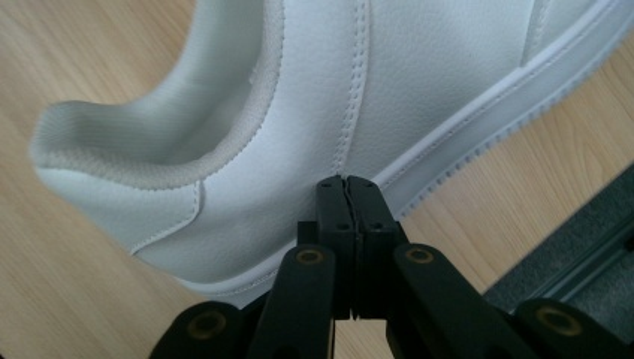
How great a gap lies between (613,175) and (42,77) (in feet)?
1.185

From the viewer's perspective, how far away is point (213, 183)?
9.8 cm

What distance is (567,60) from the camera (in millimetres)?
132

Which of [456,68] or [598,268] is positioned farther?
[598,268]

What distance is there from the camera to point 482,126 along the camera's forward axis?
0.145 metres

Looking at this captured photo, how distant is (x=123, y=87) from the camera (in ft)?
0.594

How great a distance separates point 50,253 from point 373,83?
195 mm

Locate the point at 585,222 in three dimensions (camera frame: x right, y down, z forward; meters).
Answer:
(0.858, 0.137, 1.028)

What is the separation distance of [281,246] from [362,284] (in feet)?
0.208

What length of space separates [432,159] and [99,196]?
0.130 meters

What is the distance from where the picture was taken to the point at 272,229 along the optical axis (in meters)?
0.126

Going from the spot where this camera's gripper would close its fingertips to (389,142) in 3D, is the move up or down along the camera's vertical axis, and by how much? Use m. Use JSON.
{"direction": "up", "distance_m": 0.021}

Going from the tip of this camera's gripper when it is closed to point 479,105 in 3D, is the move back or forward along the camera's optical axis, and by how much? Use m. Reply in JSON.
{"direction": "forward", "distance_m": 0.023}

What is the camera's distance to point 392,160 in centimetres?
14.0

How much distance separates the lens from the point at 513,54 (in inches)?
4.90

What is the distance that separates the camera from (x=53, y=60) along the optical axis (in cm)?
17.8

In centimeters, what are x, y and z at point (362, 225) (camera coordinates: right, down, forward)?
(1.1, 1.1, 8.0)

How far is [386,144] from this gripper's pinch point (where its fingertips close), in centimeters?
3.3

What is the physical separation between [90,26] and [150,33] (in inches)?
1.26

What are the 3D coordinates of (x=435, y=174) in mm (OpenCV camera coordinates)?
(58, -2, 158)

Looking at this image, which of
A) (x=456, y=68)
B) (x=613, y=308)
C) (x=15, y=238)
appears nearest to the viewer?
(x=456, y=68)

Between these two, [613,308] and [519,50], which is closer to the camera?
[519,50]

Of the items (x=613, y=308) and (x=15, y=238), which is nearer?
(x=15, y=238)

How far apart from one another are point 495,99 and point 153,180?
0.441 feet

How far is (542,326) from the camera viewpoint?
0.174ft

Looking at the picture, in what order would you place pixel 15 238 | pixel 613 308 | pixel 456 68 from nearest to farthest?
pixel 456 68 → pixel 15 238 → pixel 613 308

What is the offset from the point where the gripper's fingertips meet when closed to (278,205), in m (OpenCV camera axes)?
(-0.022, 0.003, 0.004)
